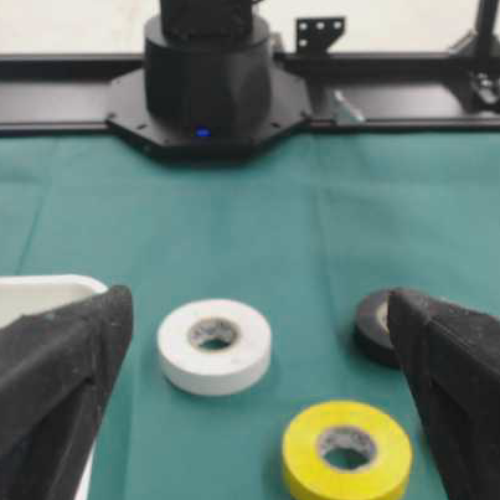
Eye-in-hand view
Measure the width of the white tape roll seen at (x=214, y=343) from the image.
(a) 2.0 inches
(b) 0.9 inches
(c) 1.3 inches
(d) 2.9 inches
d
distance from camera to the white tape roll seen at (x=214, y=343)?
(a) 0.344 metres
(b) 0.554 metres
b
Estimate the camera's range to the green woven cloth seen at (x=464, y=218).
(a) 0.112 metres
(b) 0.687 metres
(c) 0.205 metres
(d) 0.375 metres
b
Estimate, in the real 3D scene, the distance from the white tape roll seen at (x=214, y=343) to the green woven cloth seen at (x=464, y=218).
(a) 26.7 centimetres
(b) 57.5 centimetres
a
